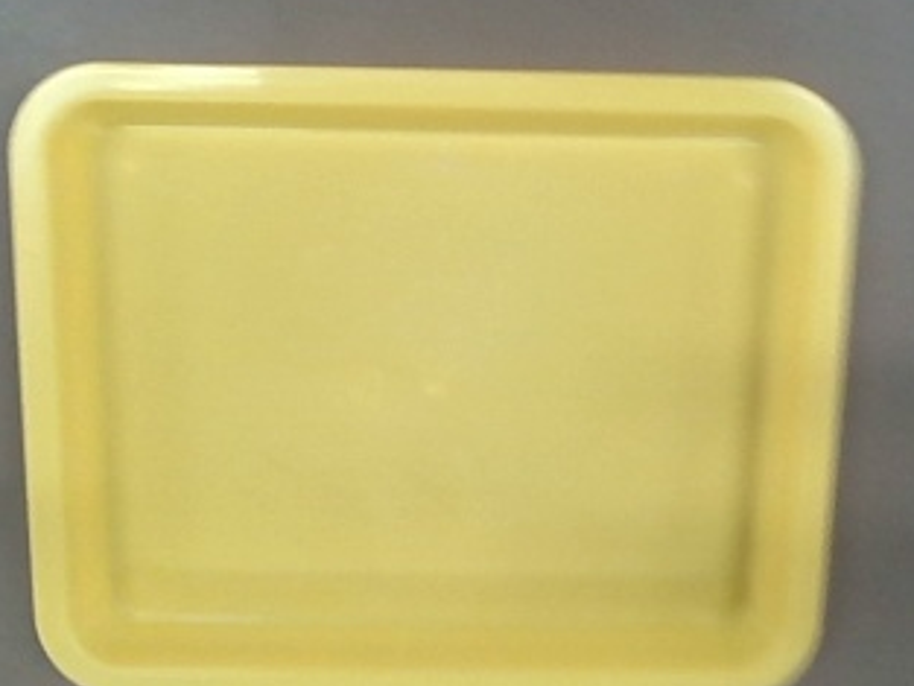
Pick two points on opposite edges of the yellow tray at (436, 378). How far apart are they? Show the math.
Actual span ≈ 33.4 cm
Opposite edges: (25, 381), (840, 387)
Apparent span = √((840 − 25)² + (387 − 381)²) = 815 px
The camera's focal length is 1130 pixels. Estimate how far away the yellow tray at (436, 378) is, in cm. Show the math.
Depth = focal length × actual span ÷ apparent span = 1130 × 33.4 ÷ 815 = 46.3 cm
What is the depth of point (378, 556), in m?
0.499
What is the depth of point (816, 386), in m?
0.469
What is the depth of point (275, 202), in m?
0.472
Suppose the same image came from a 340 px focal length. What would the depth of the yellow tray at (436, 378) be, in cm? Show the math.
Depth = focal length × actual span ÷ apparent span = 340 × 33.4 ÷ 815 = 13.9 cm
